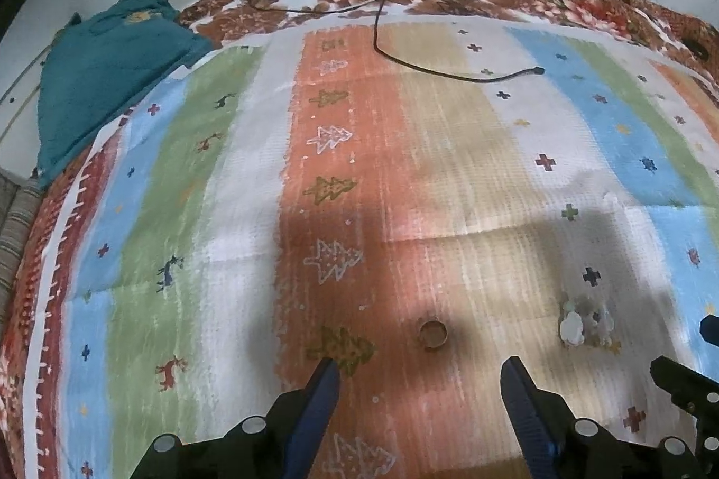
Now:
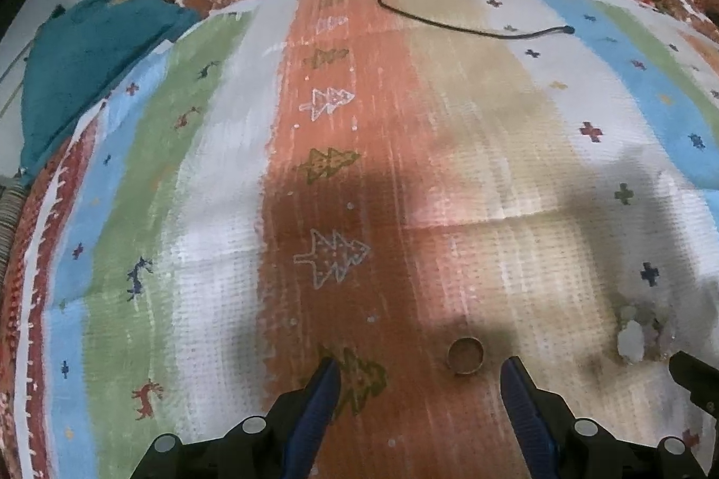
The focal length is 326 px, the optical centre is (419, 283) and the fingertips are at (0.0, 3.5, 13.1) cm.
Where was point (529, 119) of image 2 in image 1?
[493, 153]
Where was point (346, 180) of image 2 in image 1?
[345, 202]
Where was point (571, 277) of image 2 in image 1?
[520, 278]
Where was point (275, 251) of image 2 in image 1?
[289, 254]
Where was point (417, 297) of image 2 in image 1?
[398, 291]
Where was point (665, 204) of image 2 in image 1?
[608, 219]
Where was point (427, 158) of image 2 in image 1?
[409, 187]
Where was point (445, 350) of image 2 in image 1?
[417, 330]
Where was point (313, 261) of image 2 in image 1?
[318, 263]
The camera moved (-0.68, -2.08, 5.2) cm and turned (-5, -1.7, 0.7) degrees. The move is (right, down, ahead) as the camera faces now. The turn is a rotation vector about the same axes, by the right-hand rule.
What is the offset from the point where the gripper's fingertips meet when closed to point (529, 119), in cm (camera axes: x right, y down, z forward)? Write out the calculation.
Same point in image 1: (493, 153)
Lens distortion: too large to triangulate
Estimated depth ≈ 20.5 cm
Right of the camera ≈ 8.0 cm
Down from the camera ≈ -12.0 cm
From the fingertips = (right, down, depth) - fingertips = (8.0, -12.0, 20.5) - (0.0, 3.5, 13.1) = (8.0, -15.5, 7.4) cm
Between the fingers? no
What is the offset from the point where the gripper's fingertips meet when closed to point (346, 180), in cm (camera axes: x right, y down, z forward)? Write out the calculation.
Same point in image 1: (345, 202)
Lens distortion: small
Corrected for the turn = (345, 202) rotated by (5, 1.7, -0.7) degrees = (352, 173)
Shift in y = 173 - 180 = -7 px, too small to triangulate
Estimated depth ≈ 18.5 cm
Right of the camera ≈ -4.4 cm
Down from the camera ≈ -6.2 cm
From the fingertips = (right, down, depth) - fingertips = (-4.4, -6.2, 18.5) - (0.0, 3.5, 13.1) = (-4.4, -9.7, 5.4) cm
Between the fingers? no
